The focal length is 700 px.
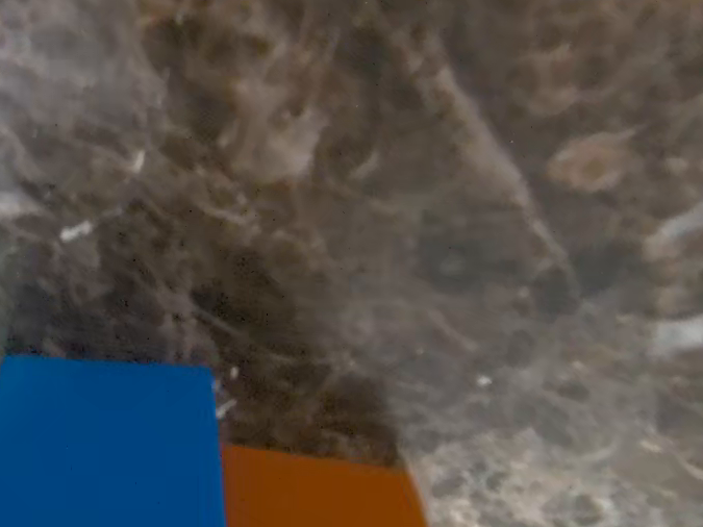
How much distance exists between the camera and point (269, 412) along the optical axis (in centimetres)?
11.1

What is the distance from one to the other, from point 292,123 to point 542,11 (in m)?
0.027

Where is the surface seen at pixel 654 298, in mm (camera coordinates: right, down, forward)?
(37, 4, 112)

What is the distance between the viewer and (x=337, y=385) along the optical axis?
11.0 cm

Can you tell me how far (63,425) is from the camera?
3.45 inches

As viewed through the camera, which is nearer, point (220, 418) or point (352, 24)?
point (352, 24)

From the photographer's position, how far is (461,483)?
127 millimetres

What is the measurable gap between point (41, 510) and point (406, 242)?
56mm

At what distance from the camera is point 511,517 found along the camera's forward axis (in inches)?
5.25

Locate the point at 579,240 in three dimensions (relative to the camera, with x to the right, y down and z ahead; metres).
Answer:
(0.026, -0.003, 0.104)

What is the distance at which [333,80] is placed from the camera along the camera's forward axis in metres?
0.084

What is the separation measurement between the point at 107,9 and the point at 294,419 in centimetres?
6.5

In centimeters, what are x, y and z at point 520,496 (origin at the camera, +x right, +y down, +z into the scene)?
(2.5, 3.5, 13.0)

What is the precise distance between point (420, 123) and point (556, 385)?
47mm

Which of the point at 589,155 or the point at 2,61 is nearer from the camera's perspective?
the point at 2,61

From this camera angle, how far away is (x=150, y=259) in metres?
0.092

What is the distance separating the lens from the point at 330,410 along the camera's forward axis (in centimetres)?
11.3

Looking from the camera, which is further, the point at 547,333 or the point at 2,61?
the point at 547,333

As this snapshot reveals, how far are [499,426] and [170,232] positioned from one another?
0.195 ft

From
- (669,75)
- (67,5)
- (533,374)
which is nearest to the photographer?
(67,5)

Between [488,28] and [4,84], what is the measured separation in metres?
0.054

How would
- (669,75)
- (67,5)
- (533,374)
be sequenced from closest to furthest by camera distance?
(67,5) < (669,75) < (533,374)

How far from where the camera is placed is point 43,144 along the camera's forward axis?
7.9 centimetres
